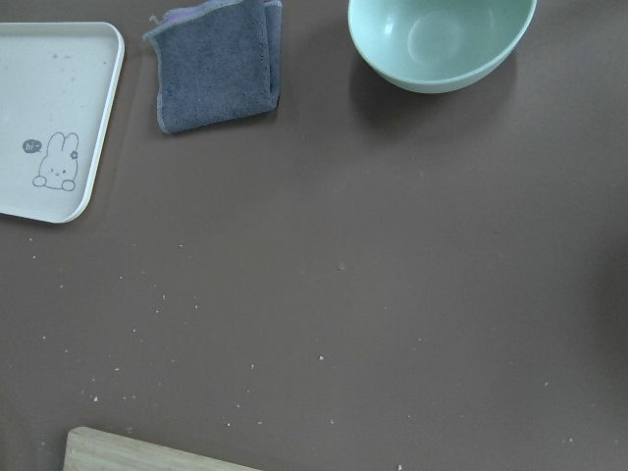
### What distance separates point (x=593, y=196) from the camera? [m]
~0.331 m

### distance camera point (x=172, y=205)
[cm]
~44.0 cm

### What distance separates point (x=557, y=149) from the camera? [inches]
~13.5 in

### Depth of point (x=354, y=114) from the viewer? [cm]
~39.7 cm

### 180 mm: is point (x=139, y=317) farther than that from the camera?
yes

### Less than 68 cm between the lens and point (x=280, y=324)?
yes

